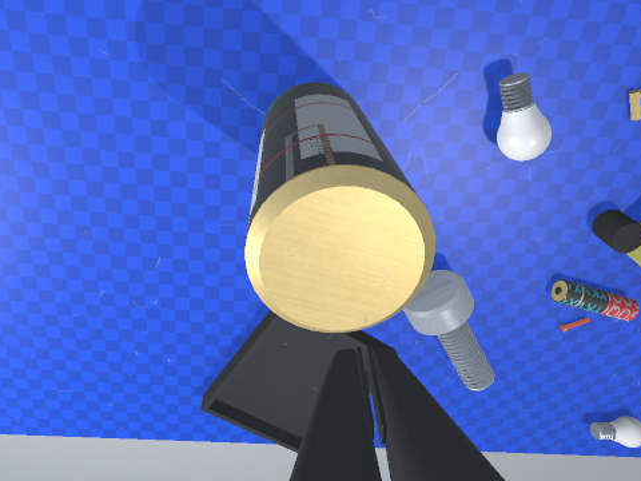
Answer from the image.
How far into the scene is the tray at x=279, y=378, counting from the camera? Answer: Approximately 32.1 centimetres.
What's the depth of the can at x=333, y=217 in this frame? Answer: That's 12.5 centimetres.
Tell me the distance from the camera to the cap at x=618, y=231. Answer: Looks like 26.8 centimetres.
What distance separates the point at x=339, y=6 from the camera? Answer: Close to 22.3 centimetres.
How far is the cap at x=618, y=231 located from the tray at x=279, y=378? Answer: It's about 21.8 centimetres.
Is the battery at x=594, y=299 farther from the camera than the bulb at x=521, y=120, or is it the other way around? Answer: The battery is deeper.
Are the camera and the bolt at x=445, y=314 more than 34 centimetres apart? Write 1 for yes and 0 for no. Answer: 0
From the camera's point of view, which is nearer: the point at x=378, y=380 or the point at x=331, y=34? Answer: The point at x=378, y=380 is nearer.
